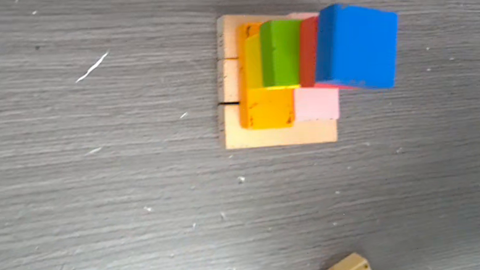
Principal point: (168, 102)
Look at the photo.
Input: Camera-frame coordinates of the blue square (x right, y down, z forward), in cm?
Output: (7.1, -2.2, 17.0)
